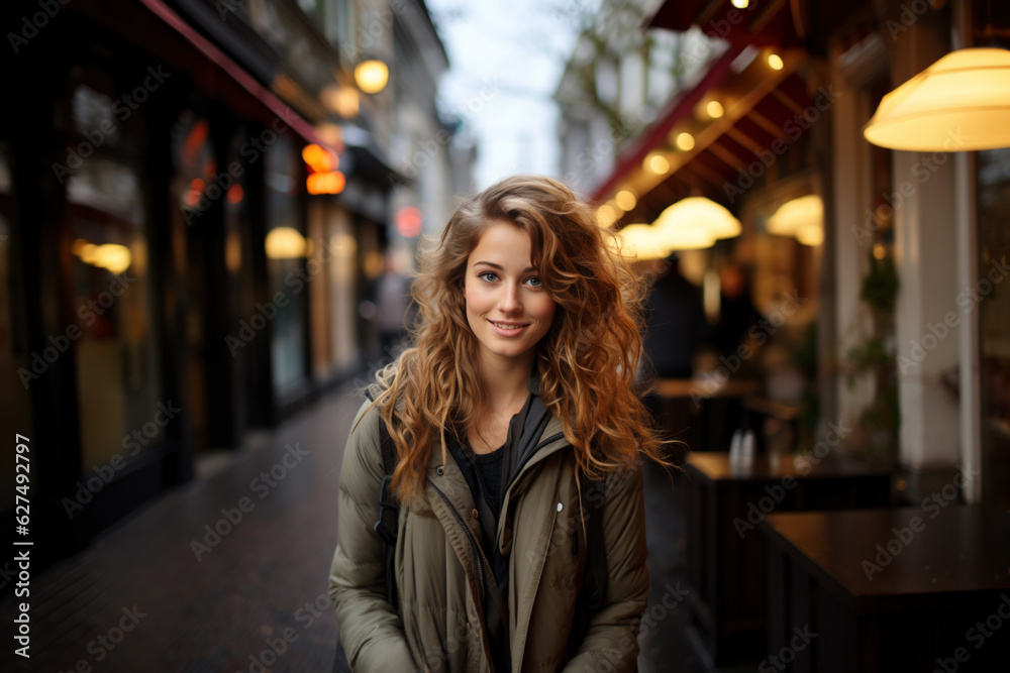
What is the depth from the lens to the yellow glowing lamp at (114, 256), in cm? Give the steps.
Opposite edges: (91, 258), (131, 258)
Physical span parallel to the image plane ≈ 33.7 cm
Span in pixels = 131 - 91 = 40 px
Focal length ≈ 670 px
Depth = focal length * physical span / span in pixels = 670 * 33.7 / 40 = 564.5 cm
